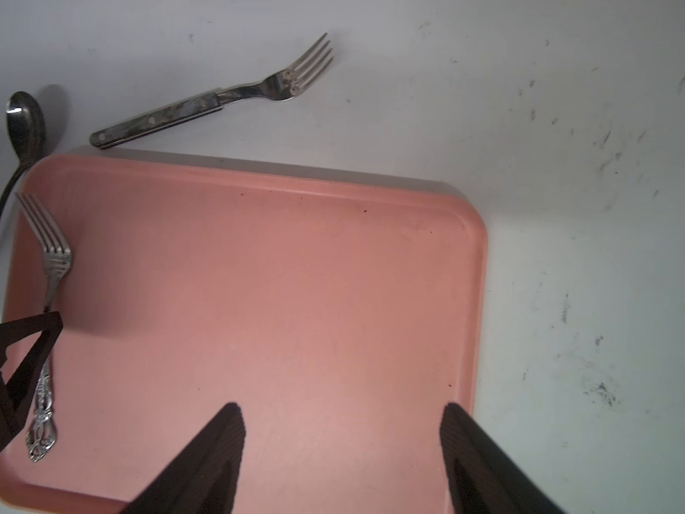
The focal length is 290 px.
Question: What's the length of the vector from pixel (155, 391) to pixel (108, 131)?
[A] 20.9 centimeters [B] 82.6 centimeters [C] 41.6 centimeters
Answer: A

Question: Could you tell me how far apart pixel (471, 85) and pixel (65, 412) really are?
[A] 66.0 centimeters [B] 27.2 centimeters [C] 42.4 centimeters [D] 17.5 centimeters
Answer: C

Question: What's the depth of pixel (659, 267) in this frame?
[A] 22.6 centimeters [B] 11.0 centimeters [C] 95.9 centimeters [D] 46.6 centimeters
Answer: A

Question: is the camera less than 50 centimeters away from pixel (471, 85)
[A] Yes [B] No
Answer: A

Question: does the camera sit more than 60 centimeters from pixel (108, 131)
[A] No [B] Yes
Answer: A

Question: Where along the depth axis is pixel (167, 258), counting from the camera?
[A] 24.1 centimeters [B] 40.7 centimeters
Answer: A

